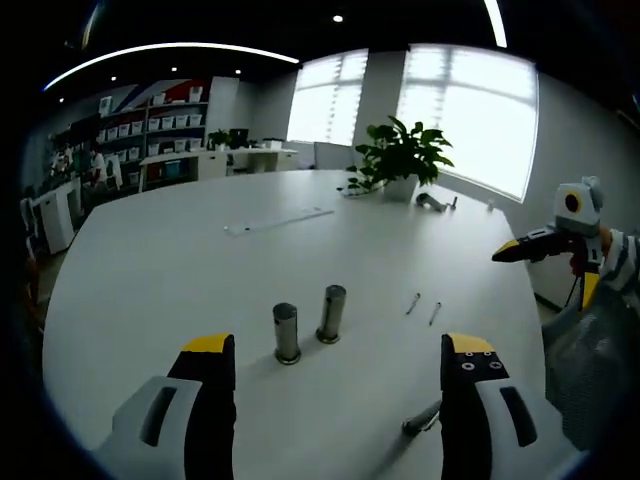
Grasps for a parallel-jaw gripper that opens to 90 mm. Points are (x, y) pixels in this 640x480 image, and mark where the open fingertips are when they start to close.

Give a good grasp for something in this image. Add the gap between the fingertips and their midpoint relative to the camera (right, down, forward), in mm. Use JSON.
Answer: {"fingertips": [[251, 322], [322, 345]], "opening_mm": 67, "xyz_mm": [-42, 77, 168]}

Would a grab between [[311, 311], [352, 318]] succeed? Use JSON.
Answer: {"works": true}

